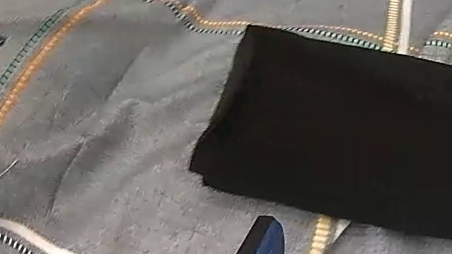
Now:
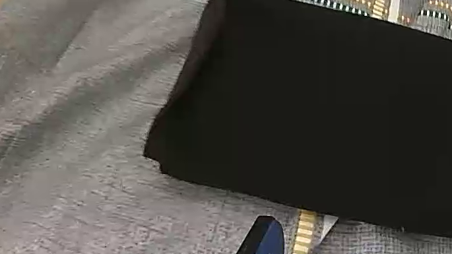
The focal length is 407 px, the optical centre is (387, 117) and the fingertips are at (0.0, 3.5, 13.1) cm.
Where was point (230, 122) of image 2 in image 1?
[260, 143]
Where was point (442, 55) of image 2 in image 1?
[448, 80]
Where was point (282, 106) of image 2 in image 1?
[304, 129]
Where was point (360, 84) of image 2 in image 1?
[371, 109]
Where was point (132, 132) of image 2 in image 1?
[179, 151]
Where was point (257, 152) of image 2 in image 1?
[283, 167]
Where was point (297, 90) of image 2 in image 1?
[316, 115]
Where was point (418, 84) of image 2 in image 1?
[422, 108]
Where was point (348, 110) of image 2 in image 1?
[360, 132]
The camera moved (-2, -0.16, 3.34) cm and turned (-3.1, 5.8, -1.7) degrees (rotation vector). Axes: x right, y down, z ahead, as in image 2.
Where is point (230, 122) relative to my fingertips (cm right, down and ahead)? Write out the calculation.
In image 1: (260, 143)
Lens distortion: too large to triangulate
Depth: about 16.5 cm
Right of the camera: about -6.7 cm
Down from the camera: about 0.2 cm
From the fingertips = (right, down, depth) - fingertips = (-6.7, 0.2, 16.5) - (0.0, 3.5, 13.1) = (-6.7, -3.3, 3.4) cm
Between the fingers? no
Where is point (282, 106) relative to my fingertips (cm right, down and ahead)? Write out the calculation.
In image 1: (304, 129)
Lens distortion: small
With the camera's turn undone = (304, 129) rotated by (3.1, -5.8, 1.7) degrees = (260, 104)
Disparity in x = 260 - 282 = -22 px
Pixels from centre = 260 - 387 = -127 px
Depth = (focal length * move right - pixels from centre * move ahead) / disparity = (407 * (-2) - (-127) * 3.34) / (-22) = (-814 - (-424.18)) / (-22) = -389.82 / (-22) = 17.7 cm
Right of the camera = (x - centre x) * depth / focal length = (282 - 387) * 17.7 / 407 = -4.6 cm
Down from the camera = (y - centre y) * depth / focal length = (106 - 117) * 17.7 / 407 = -0.5 cm
From the fingertips = (right, down, depth) - fingertips = (-4.6, -0.5, 17.7) - (0.0, 3.5, 13.1) = (-4.6, -4.0, 4.6) cm
Between the fingers? no
